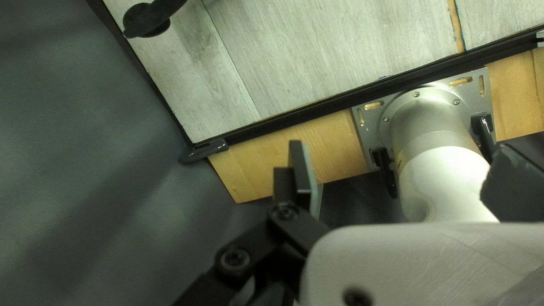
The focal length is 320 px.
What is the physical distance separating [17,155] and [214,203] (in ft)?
1.09

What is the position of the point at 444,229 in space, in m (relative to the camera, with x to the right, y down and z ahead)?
(0.043, 0.019, 0.081)

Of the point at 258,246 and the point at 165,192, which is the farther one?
the point at 165,192

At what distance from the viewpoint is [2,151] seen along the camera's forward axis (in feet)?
1.22

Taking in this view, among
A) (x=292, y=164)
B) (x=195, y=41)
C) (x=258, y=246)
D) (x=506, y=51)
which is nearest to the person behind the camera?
(x=258, y=246)

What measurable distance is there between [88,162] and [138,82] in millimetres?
182

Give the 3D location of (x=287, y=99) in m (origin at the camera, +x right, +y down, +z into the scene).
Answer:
(0.025, -0.090, 0.535)

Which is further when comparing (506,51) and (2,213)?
(506,51)

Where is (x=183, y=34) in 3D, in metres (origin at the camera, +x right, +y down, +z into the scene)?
(-0.143, -0.191, 0.514)

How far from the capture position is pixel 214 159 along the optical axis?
0.64 m

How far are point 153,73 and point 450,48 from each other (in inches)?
18.55

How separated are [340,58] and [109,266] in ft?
1.45

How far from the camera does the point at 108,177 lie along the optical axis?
47.2cm

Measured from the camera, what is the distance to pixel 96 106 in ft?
1.61

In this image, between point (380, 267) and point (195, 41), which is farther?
point (195, 41)

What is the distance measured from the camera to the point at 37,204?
1.261ft

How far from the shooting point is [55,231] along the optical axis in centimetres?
39.2

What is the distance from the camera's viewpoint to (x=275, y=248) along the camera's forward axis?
0.10 meters

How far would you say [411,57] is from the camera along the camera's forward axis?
18.04 inches

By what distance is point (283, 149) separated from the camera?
0.59 m

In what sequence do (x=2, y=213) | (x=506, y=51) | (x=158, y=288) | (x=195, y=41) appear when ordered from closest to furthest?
(x=2, y=213) → (x=506, y=51) → (x=158, y=288) → (x=195, y=41)

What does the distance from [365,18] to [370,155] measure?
0.22 m

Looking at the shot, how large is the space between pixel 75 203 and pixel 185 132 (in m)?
0.24
